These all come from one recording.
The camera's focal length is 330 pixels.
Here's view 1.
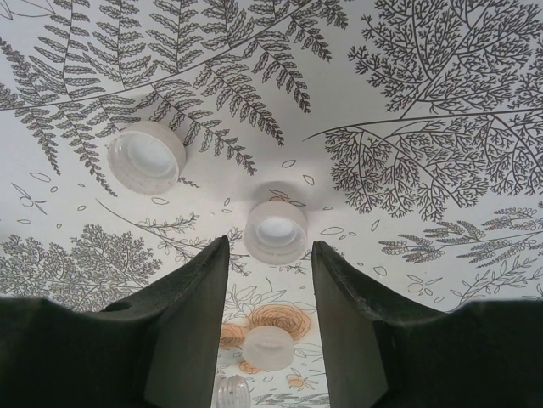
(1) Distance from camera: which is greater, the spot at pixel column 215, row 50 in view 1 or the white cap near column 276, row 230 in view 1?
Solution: the white cap near column 276, row 230 in view 1
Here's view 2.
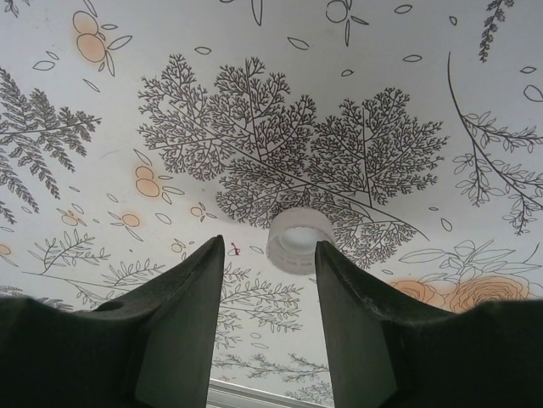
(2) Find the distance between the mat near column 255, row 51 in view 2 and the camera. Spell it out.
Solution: four inches
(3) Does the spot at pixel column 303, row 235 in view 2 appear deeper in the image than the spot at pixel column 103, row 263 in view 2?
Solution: no
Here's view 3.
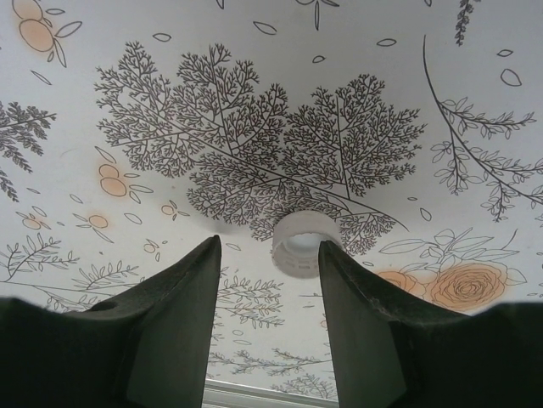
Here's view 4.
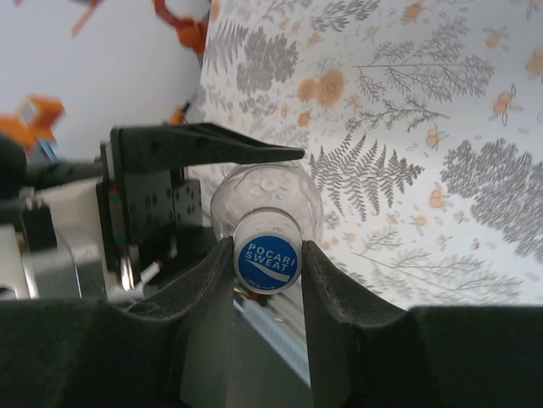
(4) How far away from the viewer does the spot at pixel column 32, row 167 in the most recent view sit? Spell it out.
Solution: eight inches
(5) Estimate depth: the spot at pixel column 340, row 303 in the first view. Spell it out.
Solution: three inches
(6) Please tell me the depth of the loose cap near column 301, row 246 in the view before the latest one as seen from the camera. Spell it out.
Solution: six inches
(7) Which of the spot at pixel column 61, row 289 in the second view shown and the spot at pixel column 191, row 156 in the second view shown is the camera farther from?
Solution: the spot at pixel column 61, row 289 in the second view shown
